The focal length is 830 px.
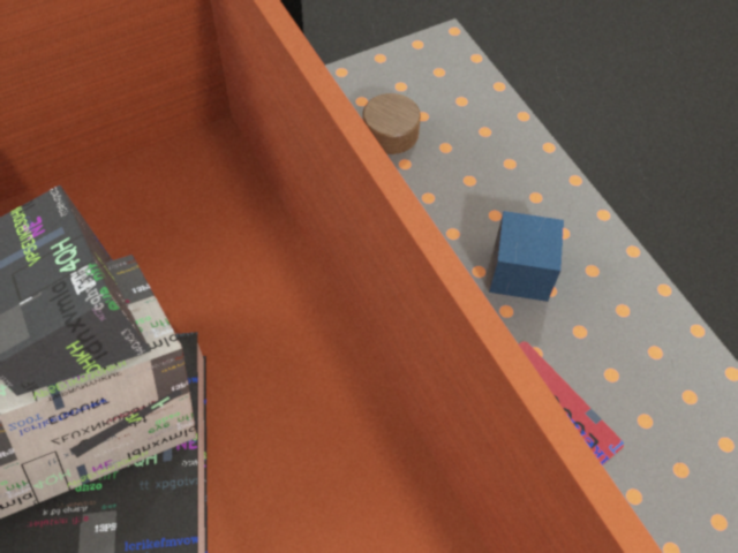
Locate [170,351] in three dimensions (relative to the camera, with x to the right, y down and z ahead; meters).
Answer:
(-0.094, 0.036, 0.391)

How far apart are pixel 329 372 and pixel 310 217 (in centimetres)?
9.6

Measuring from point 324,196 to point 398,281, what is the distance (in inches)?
3.39

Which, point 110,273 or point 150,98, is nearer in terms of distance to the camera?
point 110,273

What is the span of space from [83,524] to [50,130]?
0.257m

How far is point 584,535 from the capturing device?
313 mm

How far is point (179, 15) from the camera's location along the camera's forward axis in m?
0.514

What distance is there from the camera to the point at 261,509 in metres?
0.458

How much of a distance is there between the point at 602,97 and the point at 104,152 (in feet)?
3.878

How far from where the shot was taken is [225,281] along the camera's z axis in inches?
20.99

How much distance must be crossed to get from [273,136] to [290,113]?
6.0 cm

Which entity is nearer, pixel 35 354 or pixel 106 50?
pixel 35 354

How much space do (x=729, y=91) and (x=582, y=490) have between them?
1.465 metres

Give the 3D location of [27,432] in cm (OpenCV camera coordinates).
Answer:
(-15.5, 7.1, 37.6)

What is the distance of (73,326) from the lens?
1.189ft

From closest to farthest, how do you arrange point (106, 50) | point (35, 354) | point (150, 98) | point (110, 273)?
point (35, 354) < point (110, 273) < point (106, 50) < point (150, 98)

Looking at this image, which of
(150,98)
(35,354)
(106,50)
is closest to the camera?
(35,354)

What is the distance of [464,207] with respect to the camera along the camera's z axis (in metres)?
0.571

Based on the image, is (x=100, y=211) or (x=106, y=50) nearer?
(x=106, y=50)

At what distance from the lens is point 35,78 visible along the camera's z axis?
1.639 ft

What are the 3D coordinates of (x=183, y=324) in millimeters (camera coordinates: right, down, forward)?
(-116, 30, 517)

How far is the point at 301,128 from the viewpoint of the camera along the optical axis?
1.458 feet

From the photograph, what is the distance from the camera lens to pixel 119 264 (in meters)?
0.430
